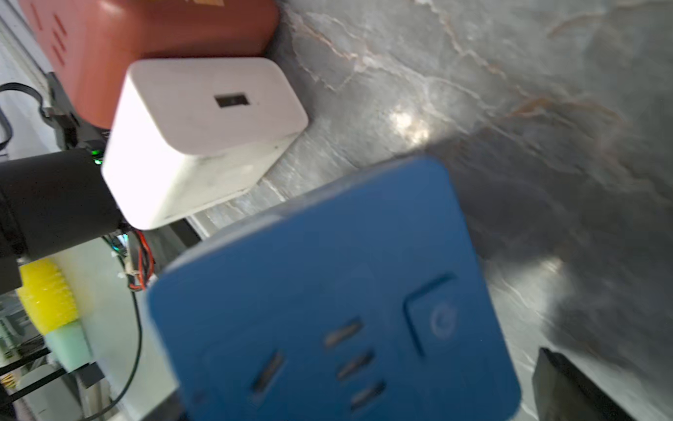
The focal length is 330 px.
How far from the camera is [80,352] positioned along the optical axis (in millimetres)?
589

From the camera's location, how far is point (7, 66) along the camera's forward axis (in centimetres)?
37.7

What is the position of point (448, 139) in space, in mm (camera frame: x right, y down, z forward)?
(35, -20, 97)

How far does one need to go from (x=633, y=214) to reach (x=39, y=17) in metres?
0.186

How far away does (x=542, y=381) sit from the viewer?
85 millimetres

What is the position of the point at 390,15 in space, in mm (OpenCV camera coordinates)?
(17, -55, 95)

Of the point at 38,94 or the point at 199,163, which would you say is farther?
the point at 38,94

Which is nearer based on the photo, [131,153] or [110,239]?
[131,153]

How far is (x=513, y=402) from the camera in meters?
0.071

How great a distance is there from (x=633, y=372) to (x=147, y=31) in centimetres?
16.3

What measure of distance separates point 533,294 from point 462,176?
4.1cm

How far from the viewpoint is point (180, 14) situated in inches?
3.97

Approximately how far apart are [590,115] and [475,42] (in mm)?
34

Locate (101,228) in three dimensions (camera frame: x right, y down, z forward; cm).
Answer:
(-16.1, 1.1, 25.6)

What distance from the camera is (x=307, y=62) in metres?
0.122

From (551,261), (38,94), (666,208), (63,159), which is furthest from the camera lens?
(38,94)

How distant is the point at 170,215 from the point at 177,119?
0.143ft

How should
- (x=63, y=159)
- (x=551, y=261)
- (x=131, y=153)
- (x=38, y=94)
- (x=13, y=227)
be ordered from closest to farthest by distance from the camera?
(x=551, y=261)
(x=131, y=153)
(x=13, y=227)
(x=63, y=159)
(x=38, y=94)

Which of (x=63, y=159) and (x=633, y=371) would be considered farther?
(x=63, y=159)

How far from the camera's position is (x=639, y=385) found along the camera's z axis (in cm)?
8.5

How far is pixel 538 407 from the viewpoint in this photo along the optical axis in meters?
0.088

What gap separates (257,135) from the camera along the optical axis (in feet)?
0.382

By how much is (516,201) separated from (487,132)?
21mm
